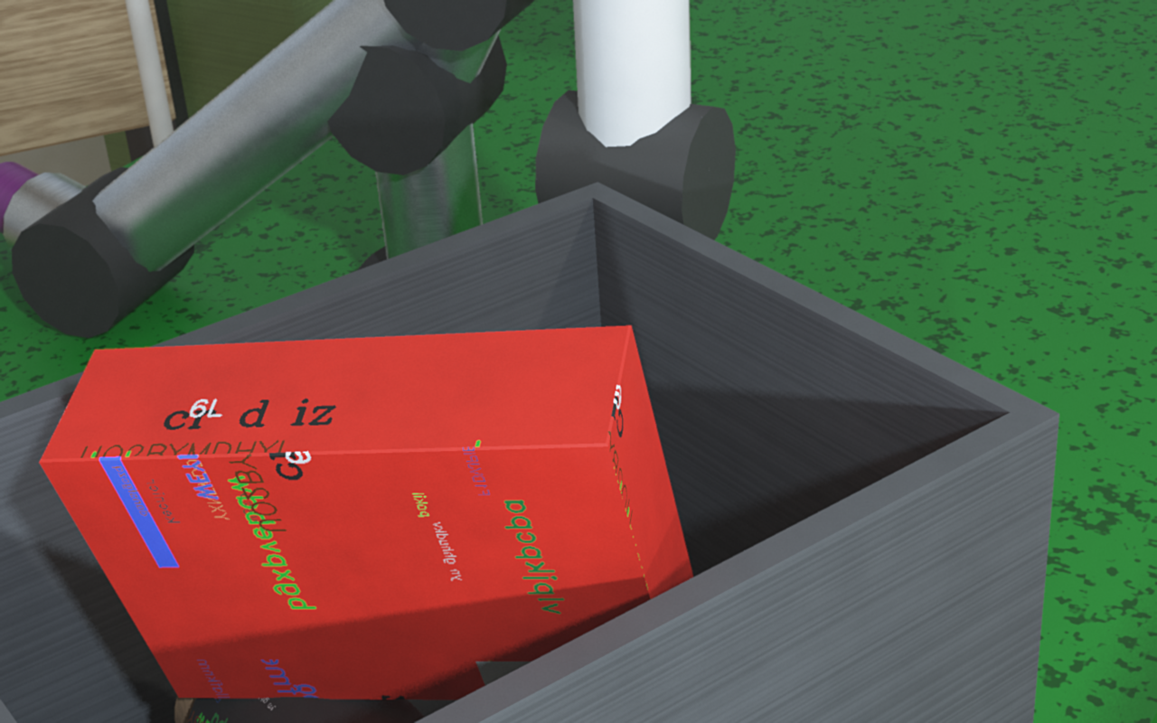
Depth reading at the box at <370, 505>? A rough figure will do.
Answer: 0.6 m
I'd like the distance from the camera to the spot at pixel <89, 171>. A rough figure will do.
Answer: 3.2 m
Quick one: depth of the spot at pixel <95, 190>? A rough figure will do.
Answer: 1.3 m
